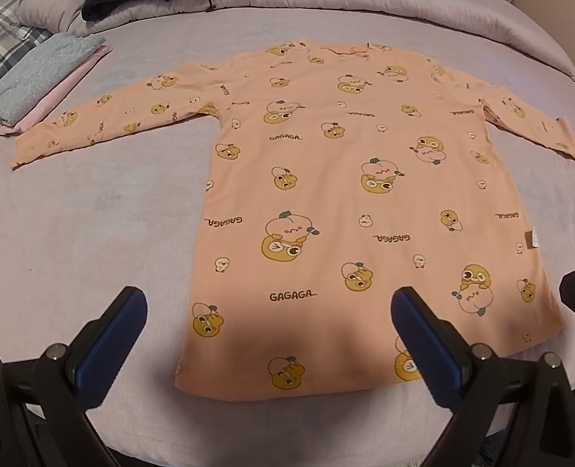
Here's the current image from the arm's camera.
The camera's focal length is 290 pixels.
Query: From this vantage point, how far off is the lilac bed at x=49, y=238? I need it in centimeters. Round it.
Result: 21 cm.
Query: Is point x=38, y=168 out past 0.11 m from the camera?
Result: Yes.
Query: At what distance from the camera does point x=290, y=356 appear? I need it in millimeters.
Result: 179 mm.
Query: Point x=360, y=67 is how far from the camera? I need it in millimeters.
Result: 346 mm.
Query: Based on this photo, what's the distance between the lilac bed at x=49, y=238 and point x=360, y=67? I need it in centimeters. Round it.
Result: 43 cm.
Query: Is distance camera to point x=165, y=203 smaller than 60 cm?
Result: Yes.
